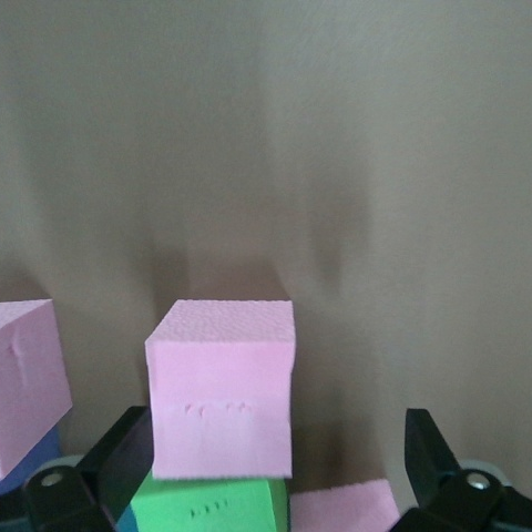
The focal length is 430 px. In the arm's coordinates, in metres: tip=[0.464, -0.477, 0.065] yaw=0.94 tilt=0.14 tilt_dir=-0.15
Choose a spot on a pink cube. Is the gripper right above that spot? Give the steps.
Pink cube: at (220, 400)
Spot straight below the gripper: (279, 425)
Error right in the image ≈ -0.022 m
Error up in the image ≈ 0.012 m
Image right, in the arm's axes = (cos(yaw), sin(yaw)) = (cos(0.94), sin(0.94)) = (0.590, 0.808)
Image up, in the arm's axes = (-sin(yaw), cos(yaw)) = (-0.808, 0.590)
Move = error right × image right + error up × image up = -0.022 × (0.590, 0.808) + 0.012 × (-0.808, 0.590) = (-0.023, -0.011) m
Target = tip + move = (0.464, -0.477) + (-0.023, -0.011) = (0.441, -0.488) m
Length of the move = √((-0.023)² + (-0.011)²) = 0.025 m
Lined up (within 0.02 m)? 0.025 ≥ 0.02, so no
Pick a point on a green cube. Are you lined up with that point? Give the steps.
Green cube: at (208, 509)
Spot straight below the gripper: (279, 425)
Error right in the image ≈ -0.029 m
Error up in the image ≈ -0.033 m
Image right, in the arm's axes = (cos(yaw), sin(yaw)) = (cos(0.94), sin(0.94)) = (0.590, 0.808)
Image up, in the arm's axes = (-sin(yaw), cos(yaw)) = (-0.808, 0.590)
Move = error right × image right + error up × image up = -0.029 × (0.590, 0.808) + (-0.033) × (-0.808, 0.590) = (0.010, -0.043) m
Target = tip + move = (0.464, -0.477) + (0.010, -0.043) = (0.474, -0.520) m
Length of the move = √(0.010² + (-0.043)²) = 0.044 m
Lined up (within 0.02 m)? 0.044 ≥ 0.02, so no
